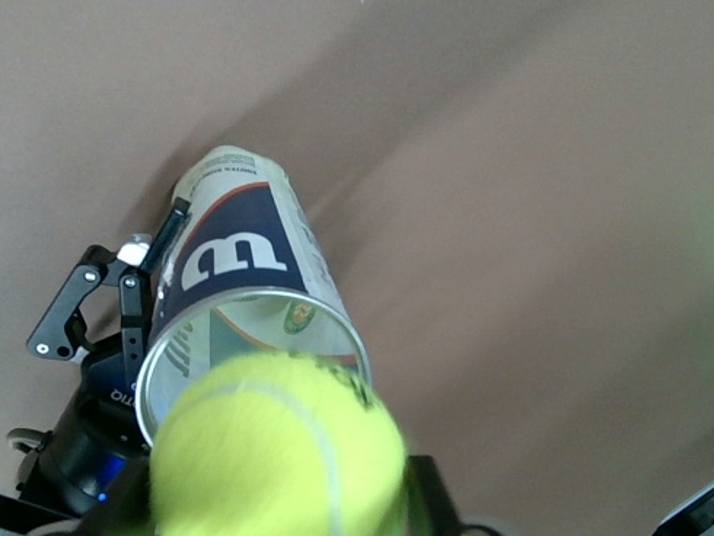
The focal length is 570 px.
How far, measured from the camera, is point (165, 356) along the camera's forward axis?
0.219m

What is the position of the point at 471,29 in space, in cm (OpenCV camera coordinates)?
(7.0, -14.7, 35.3)

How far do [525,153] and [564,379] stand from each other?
22.6 centimetres

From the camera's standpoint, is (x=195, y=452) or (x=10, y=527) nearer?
(x=195, y=452)

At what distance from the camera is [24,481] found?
329 mm

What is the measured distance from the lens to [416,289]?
432mm

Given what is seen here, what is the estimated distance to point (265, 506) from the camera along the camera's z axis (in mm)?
127

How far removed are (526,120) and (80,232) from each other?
303 mm

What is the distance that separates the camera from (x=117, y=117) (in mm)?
321

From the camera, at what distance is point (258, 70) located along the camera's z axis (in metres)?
0.330

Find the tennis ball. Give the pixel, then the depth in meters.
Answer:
(274, 485), 0.128 meters

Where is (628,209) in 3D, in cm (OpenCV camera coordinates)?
(20.9, -4.6, 44.8)

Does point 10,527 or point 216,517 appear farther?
point 10,527

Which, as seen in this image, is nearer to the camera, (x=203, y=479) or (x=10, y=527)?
(x=203, y=479)

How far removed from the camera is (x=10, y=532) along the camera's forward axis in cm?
25.6

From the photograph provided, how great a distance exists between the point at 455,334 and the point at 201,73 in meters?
0.276

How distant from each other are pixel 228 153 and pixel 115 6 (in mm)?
98

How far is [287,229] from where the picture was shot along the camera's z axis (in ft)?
0.759
